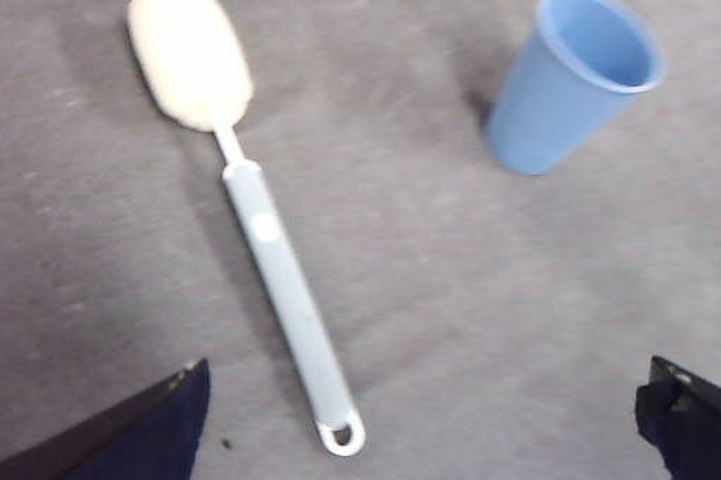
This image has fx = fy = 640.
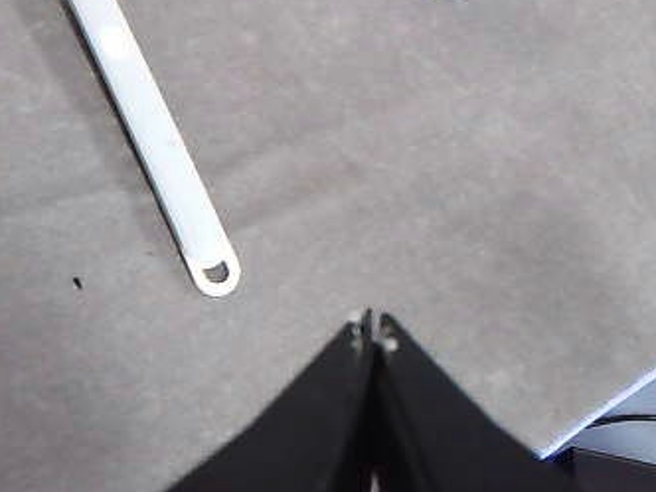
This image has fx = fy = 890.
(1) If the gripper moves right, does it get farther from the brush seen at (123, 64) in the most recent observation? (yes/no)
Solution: Yes
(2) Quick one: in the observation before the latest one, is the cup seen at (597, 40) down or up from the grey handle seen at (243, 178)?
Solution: up
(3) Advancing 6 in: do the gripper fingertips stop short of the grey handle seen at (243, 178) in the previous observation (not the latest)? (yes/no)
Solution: Yes
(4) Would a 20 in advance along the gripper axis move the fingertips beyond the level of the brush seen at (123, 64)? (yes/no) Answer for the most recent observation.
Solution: Yes
